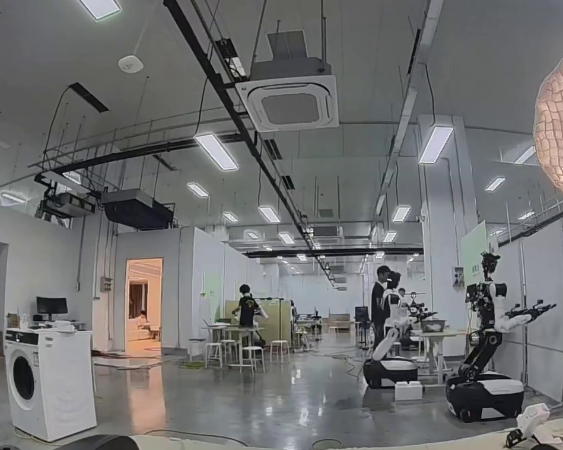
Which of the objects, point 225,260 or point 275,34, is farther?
point 225,260

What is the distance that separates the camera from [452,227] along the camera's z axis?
624.7cm

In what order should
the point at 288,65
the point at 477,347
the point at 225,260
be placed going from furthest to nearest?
1. the point at 225,260
2. the point at 288,65
3. the point at 477,347

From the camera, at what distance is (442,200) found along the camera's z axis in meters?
6.477

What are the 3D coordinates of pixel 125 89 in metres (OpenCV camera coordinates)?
(-3.172, -2.804, 6.132)

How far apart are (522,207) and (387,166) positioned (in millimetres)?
4919

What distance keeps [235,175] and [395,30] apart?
523.0 cm

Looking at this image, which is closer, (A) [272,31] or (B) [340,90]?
(A) [272,31]

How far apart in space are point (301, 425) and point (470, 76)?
6361 millimetres

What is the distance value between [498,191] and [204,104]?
8.203 meters

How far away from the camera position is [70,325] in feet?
7.899

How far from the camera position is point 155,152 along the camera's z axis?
559.0 cm

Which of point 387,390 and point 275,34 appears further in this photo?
point 275,34

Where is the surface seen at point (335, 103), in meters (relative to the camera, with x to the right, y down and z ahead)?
(0.567, -1.393, 3.660)

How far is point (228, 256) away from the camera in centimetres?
849.2

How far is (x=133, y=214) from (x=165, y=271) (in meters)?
1.578

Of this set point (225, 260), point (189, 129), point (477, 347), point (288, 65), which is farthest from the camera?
point (225, 260)

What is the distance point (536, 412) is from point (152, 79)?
706.1cm

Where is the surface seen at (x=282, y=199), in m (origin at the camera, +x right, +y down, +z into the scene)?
(0.020, -0.602, 7.923)

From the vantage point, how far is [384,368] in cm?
383.0

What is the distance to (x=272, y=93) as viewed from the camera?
139.33 inches

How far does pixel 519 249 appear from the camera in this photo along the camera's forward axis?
329.6 cm

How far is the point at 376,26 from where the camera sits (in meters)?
4.667
